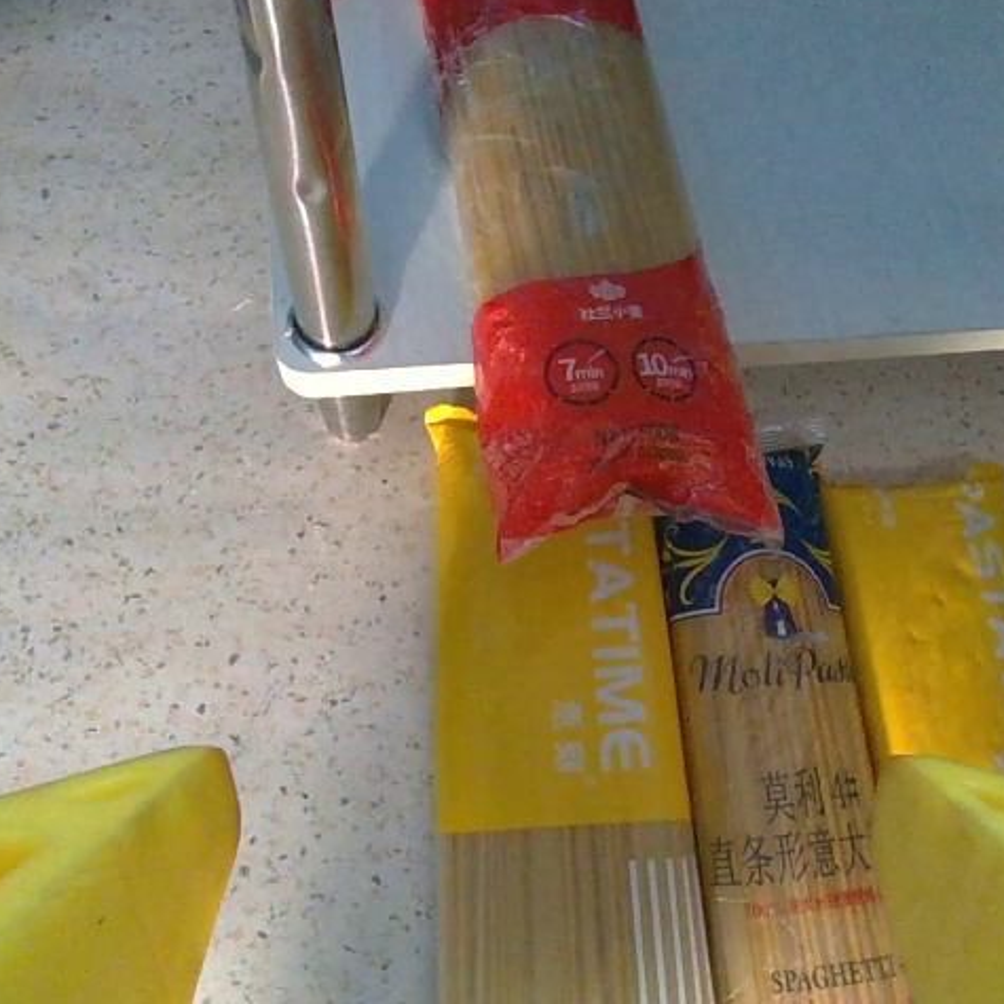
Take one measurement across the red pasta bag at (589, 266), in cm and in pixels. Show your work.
True size ≈ 7.2 cm
Edge pixels: (473, 282), (699, 252)
Size in the image = √((699 - 473)² + (282 - 252)²) = 228 px
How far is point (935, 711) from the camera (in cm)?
27.8
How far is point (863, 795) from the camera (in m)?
0.264
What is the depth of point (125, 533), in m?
0.293
